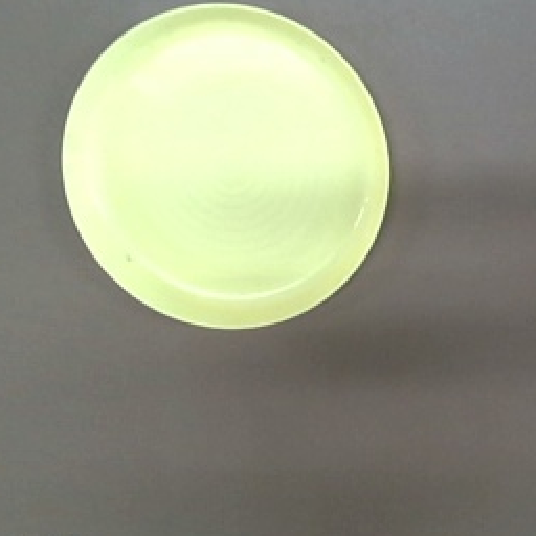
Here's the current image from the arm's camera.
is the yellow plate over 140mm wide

Yes

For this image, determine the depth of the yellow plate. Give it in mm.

472mm

